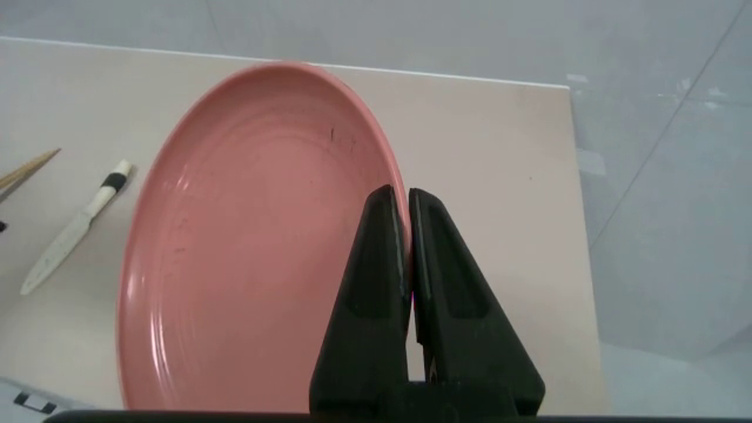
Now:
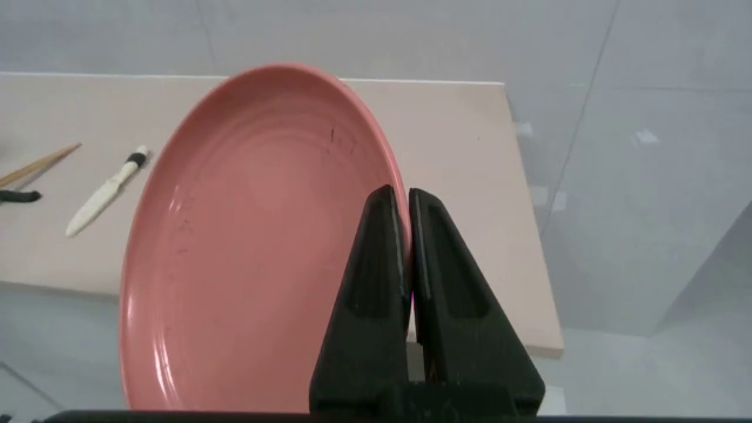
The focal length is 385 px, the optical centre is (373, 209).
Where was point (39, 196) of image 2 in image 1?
[5, 227]
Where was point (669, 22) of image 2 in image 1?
out of view
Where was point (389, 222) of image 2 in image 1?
on the gripper
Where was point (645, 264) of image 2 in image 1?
[714, 296]
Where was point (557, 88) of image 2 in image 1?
[640, 96]
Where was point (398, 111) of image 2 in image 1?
[430, 121]
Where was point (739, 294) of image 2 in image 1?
out of view
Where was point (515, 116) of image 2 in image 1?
[578, 127]
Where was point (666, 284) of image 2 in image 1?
[736, 318]
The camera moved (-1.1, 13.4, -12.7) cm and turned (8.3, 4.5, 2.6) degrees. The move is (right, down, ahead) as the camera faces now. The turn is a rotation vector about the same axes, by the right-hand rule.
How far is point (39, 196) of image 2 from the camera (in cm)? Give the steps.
Same point in image 1: (5, 227)
Lens distortion: small
With the camera's turn undone = (5, 227) rotated by (-8.3, -4.5, -2.6) degrees = (-64, 307)
Shift in y = 307 - 196 = 111 px
Pixels from centre = 307 - 209 = 98 px
Depth = (focal length × move down - pixels from centre × move ahead) / shift = (385 × 13.4 - 98 × (-12.7)) / 111 = (5159 - (-1244.6)) / 111 = 6403.6 / 111 = 57.7 cm
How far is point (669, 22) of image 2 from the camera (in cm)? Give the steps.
Same point in image 1: out of view, so can't triangulate
Depth ≈ 64.4 cm
